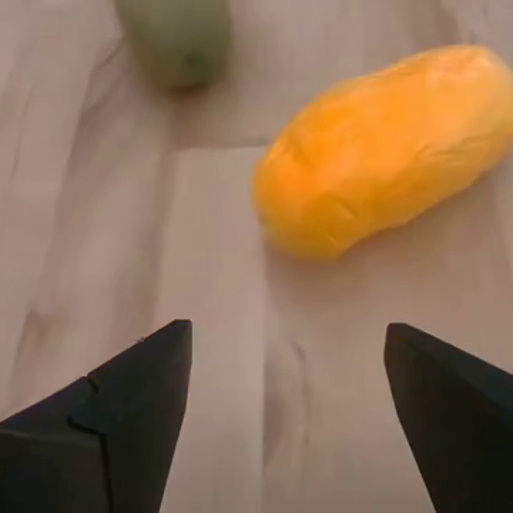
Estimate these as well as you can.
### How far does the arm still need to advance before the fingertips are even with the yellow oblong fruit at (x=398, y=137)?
5 centimetres

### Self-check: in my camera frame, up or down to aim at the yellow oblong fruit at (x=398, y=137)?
up

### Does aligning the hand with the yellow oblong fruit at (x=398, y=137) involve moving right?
yes

